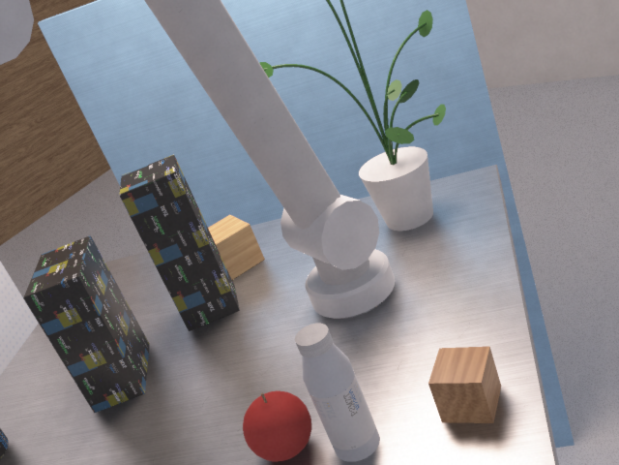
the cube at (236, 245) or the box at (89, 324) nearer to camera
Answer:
the box
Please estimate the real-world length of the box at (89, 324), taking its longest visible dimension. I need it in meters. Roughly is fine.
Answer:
~0.20 m
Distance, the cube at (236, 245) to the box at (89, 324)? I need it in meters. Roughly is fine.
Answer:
~0.27 m
